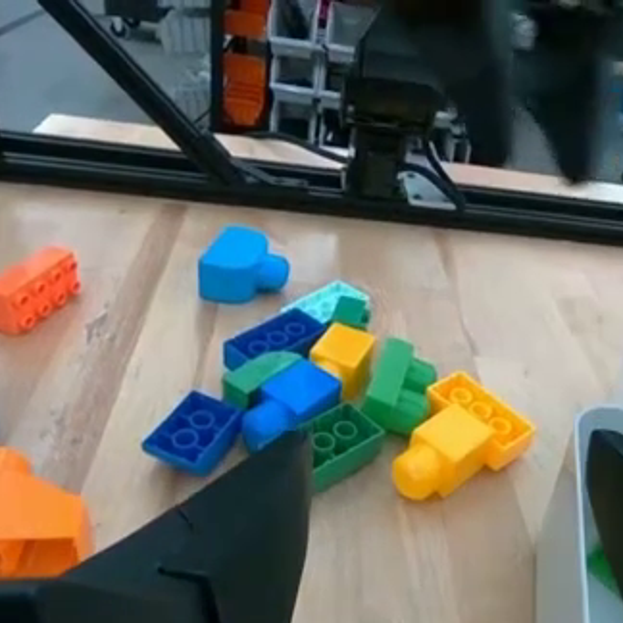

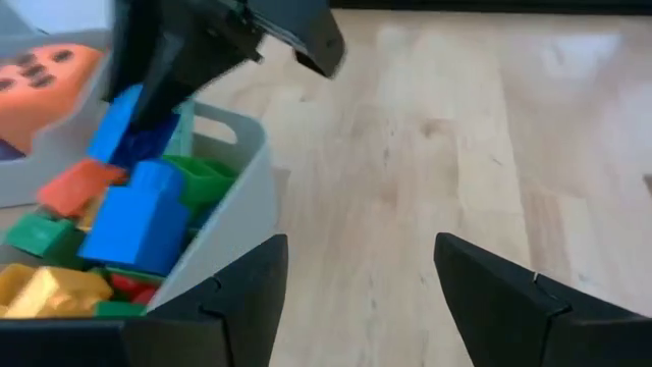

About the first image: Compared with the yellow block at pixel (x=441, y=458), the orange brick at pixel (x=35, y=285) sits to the left in the photo.
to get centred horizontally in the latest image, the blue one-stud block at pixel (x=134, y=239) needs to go right.
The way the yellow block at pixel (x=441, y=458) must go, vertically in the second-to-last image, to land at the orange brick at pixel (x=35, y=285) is up.
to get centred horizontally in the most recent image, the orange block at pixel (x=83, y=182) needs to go right.
